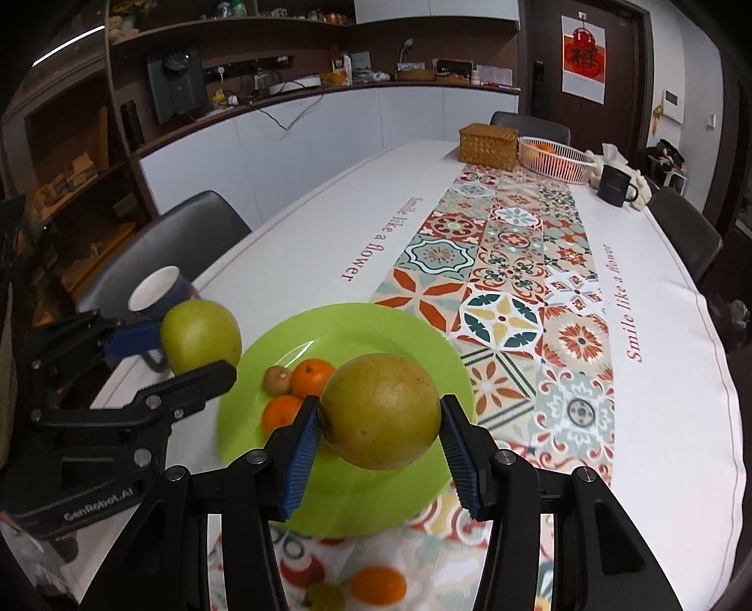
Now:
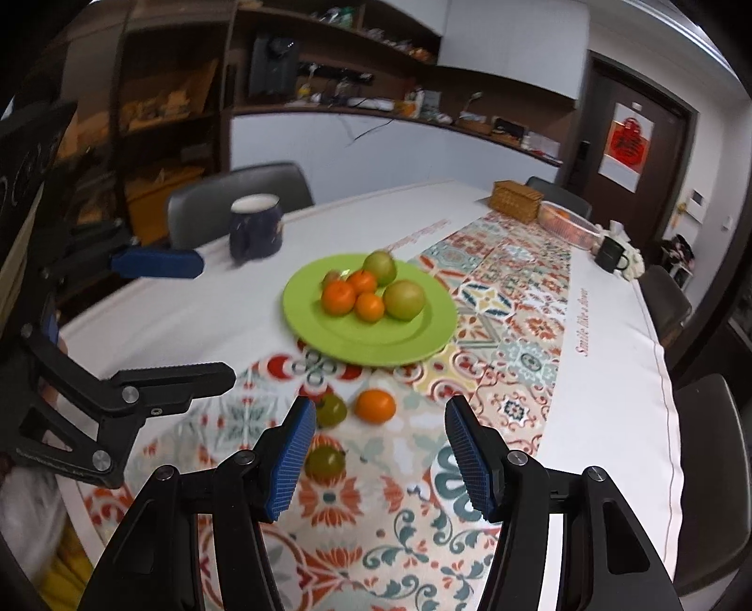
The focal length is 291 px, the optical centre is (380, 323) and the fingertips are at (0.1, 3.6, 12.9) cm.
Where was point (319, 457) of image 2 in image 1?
out of view
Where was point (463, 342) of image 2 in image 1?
[485, 420]
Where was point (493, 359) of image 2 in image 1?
[531, 433]
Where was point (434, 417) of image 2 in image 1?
[462, 566]
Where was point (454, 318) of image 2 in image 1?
[465, 378]
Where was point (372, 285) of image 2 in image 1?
[328, 384]
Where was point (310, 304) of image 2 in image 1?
[254, 431]
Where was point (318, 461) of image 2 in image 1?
out of view
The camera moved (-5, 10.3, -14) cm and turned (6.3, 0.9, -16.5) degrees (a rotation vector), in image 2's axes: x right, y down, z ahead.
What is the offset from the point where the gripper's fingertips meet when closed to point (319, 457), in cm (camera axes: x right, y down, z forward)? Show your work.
Match in image 1: out of view, so can't triangulate
Estimated depth ≈ 20.0 cm
Right of the camera ≈ -4.6 cm
Down from the camera ≈ 10.1 cm
Offset = (right, down, depth) − fingertips = (-4.6, 10.1, 20.0) − (0.1, 3.6, 12.9) = (-4.7, 6.5, 7.1) cm
Would closing now pinch that exact spot? no
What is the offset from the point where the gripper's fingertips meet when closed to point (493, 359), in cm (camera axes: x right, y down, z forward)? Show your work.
Match in image 1: (531, 433)
Lens distortion: too large to triangulate
Estimated depth ≈ 33.8 cm
Right of the camera ≈ 14.0 cm
Down from the camera ≈ 4.4 cm
Offset = (right, down, depth) − fingertips = (14.0, 4.4, 33.8) − (0.1, 3.6, 12.9) = (13.9, 0.8, 20.9) cm
Would closing now pinch that exact spot? no
